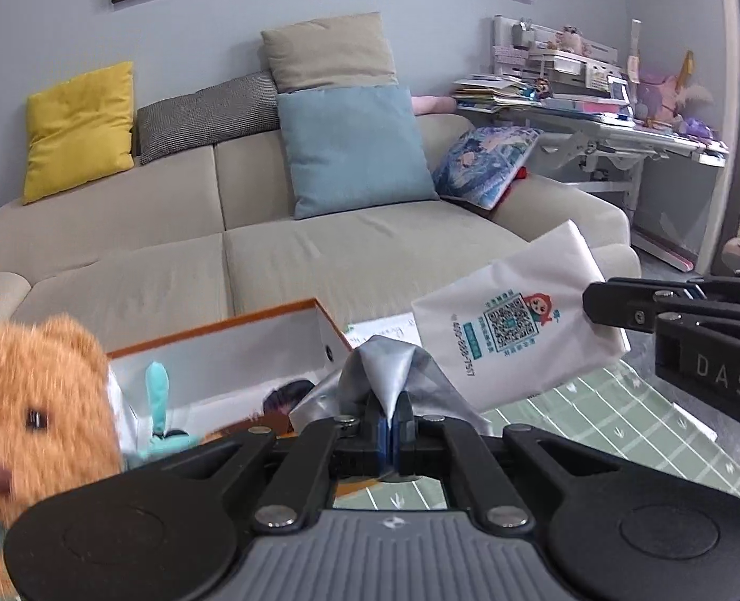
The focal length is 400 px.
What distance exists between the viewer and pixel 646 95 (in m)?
1.38

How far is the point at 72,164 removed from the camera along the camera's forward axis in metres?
0.91

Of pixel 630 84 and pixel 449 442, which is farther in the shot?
pixel 630 84

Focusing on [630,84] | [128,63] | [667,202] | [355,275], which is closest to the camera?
[355,275]

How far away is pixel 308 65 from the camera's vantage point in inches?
44.13

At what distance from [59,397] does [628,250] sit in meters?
1.13

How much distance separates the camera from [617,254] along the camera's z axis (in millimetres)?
871

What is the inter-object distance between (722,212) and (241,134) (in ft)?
7.10

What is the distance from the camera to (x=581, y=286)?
0.17m

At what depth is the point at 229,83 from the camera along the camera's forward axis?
1.10 metres

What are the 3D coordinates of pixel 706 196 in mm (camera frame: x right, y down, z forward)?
(1672, -537, 1385)

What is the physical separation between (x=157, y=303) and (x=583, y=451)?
80.2cm

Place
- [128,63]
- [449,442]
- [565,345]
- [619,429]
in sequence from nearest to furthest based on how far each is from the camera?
1. [449,442]
2. [565,345]
3. [619,429]
4. [128,63]

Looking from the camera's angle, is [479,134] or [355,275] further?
[479,134]

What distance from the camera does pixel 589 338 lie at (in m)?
0.17

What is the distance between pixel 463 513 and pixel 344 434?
48 mm

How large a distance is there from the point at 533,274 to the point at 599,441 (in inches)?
12.54

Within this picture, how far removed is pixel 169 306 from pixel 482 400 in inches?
26.92

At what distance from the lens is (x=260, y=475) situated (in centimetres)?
8.0

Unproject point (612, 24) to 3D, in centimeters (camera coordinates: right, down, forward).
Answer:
(127.3, -150.8, 141.9)

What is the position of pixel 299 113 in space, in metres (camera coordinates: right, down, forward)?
(-0.216, -0.556, 1.072)

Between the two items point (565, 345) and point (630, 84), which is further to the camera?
point (630, 84)

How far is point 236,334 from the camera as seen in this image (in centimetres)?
45.8
